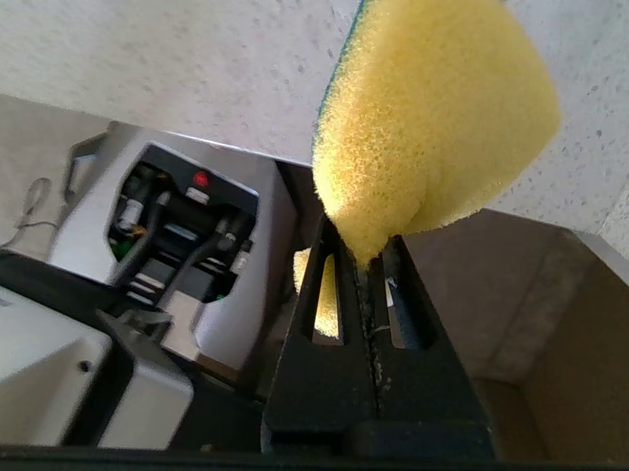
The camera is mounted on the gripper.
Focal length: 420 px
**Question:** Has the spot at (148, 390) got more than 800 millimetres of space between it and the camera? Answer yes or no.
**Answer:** No.

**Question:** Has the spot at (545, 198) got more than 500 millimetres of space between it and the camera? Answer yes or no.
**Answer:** No.

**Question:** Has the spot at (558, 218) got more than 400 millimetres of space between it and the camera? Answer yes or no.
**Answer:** No.

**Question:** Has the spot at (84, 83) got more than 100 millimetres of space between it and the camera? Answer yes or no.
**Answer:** Yes.

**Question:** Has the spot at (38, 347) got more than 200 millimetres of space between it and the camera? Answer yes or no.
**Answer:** Yes.

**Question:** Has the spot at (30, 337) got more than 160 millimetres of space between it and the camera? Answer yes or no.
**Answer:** Yes.

